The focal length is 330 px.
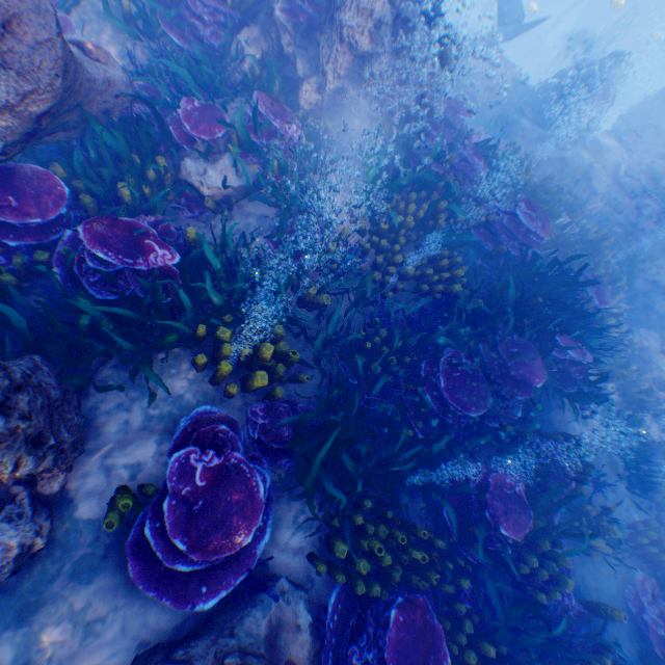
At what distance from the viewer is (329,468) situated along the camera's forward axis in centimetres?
450

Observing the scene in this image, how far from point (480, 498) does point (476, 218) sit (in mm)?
4932

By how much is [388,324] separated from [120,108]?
17.7 feet

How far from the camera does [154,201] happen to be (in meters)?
5.03

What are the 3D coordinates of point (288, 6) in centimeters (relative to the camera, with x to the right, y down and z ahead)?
(-77, -566, 577)

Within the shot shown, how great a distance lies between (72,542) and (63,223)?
12.6ft

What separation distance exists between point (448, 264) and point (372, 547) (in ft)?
14.6

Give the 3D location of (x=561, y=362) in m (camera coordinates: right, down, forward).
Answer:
(4.16, 0.54, 6.04)

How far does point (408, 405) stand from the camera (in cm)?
529

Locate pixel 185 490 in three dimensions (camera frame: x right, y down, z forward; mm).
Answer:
(-1437, 1549, 3250)

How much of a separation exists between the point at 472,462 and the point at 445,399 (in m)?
1.41

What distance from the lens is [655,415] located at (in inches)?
418

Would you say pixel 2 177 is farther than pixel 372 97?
No

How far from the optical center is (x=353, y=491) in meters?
4.13

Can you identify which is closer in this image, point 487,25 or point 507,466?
point 507,466

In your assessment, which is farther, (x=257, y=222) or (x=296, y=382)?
(x=257, y=222)

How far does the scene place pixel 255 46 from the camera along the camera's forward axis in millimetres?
6340

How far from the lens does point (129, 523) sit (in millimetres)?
3463

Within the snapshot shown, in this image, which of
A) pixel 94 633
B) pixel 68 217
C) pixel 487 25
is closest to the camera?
pixel 94 633

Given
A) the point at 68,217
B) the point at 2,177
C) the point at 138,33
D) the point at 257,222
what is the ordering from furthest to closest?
the point at 138,33, the point at 257,222, the point at 68,217, the point at 2,177

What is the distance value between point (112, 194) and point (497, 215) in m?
7.22

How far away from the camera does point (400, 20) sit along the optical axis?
18.6 feet

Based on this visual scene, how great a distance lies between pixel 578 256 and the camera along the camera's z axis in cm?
601
